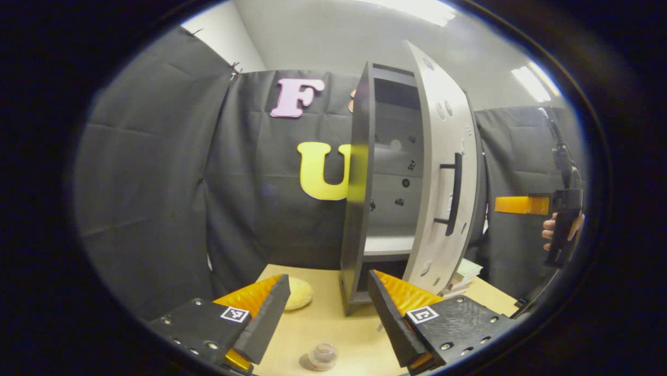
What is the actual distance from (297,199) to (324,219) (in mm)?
198

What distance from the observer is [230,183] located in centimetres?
87.7

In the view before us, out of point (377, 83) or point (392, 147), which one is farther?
point (392, 147)

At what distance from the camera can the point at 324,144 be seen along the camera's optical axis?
95.1cm

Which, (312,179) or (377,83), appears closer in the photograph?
(377,83)

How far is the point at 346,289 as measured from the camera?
0.549 meters

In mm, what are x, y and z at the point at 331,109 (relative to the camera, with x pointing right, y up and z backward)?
(-10, 571, -996)

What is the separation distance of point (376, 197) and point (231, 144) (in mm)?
894

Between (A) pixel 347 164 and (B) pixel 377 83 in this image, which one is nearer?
(B) pixel 377 83

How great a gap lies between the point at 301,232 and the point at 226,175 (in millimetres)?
586

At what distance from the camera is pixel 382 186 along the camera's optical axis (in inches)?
31.22

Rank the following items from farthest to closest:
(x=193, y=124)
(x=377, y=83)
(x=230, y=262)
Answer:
(x=230, y=262) → (x=193, y=124) → (x=377, y=83)

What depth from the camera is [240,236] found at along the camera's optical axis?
35.28 inches

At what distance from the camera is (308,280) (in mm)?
795

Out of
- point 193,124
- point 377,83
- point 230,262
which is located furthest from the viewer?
point 230,262

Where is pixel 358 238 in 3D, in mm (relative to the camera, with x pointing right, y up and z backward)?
(78, -176, -509)

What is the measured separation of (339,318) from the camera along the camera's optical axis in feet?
1.683

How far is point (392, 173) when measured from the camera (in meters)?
0.796

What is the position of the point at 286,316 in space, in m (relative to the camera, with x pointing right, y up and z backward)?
(-0.184, -0.591, -0.492)

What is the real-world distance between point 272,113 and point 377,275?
43.68 inches

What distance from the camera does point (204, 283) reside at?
0.682 m

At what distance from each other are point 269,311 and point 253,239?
96.2cm

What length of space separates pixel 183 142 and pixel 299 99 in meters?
0.778
